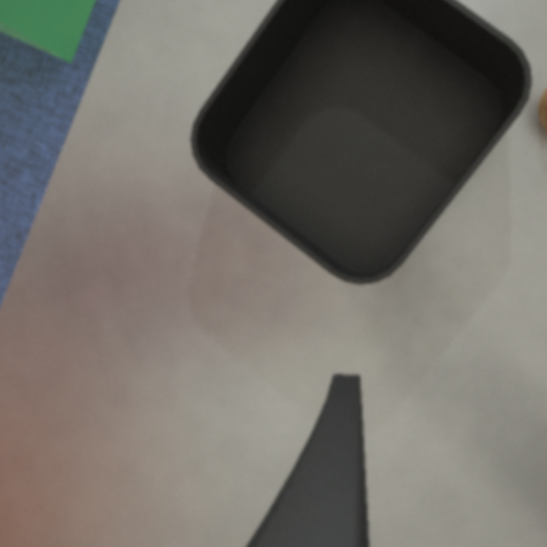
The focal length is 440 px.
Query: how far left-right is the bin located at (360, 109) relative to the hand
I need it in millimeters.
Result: My estimate is 23mm to the left.
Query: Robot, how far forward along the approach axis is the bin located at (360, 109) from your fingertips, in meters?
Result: That'd be 0.320m.
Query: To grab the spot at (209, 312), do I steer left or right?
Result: Left, judging by the image.
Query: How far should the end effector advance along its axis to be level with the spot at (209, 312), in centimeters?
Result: 24.2cm.
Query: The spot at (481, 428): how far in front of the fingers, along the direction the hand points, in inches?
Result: It's 6.7in.
